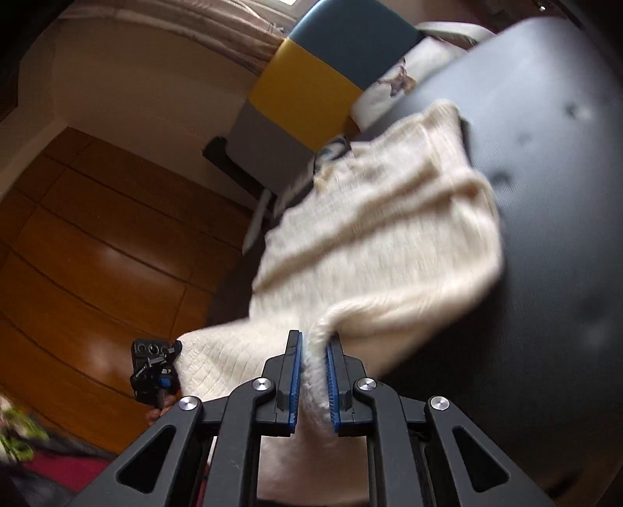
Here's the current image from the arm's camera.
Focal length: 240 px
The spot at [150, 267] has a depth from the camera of 121.3 centimeters.
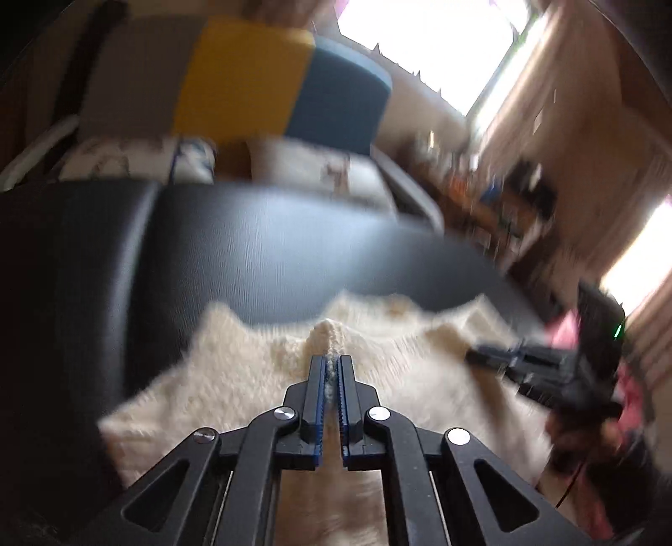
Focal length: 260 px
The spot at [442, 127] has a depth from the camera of 129.0 centimeters.
